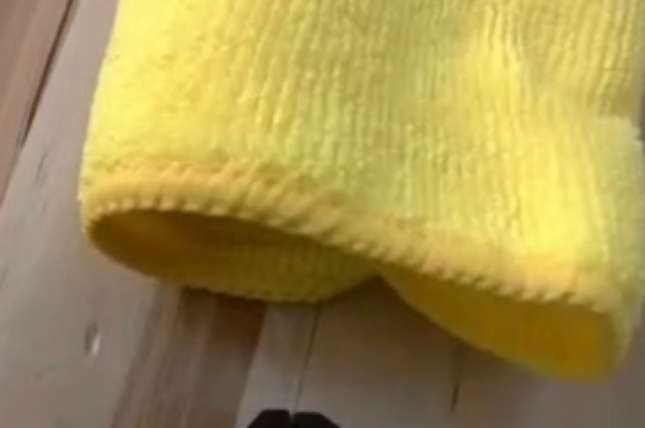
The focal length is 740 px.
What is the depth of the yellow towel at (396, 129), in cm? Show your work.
Physical size ≈ 7.2 cm
Edges: (93, 113), (640, 142)
Size in pixels = √((640 − 93)² + (142 − 113)²) = 548 px
Distance = focal length × physical size ÷ size in pixels = 740 × 7.2 ÷ 548 = 9.7 cm
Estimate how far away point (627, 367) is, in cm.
12.1
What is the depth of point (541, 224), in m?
0.089
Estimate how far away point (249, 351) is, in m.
0.114
